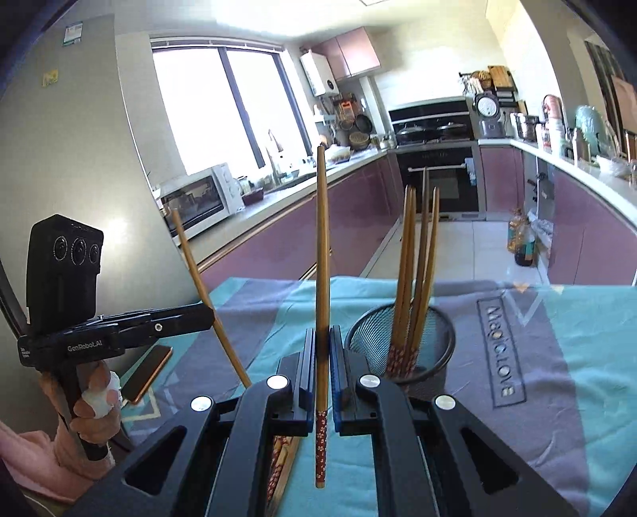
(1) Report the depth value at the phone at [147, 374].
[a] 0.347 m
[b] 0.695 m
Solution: a
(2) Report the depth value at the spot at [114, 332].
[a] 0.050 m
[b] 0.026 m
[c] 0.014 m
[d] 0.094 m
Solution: d
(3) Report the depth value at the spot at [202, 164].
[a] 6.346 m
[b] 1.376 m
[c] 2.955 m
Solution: b
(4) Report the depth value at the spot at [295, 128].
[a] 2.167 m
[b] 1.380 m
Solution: a
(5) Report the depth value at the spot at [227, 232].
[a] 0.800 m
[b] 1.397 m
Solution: a
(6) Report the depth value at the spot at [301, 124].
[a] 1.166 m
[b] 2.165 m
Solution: b
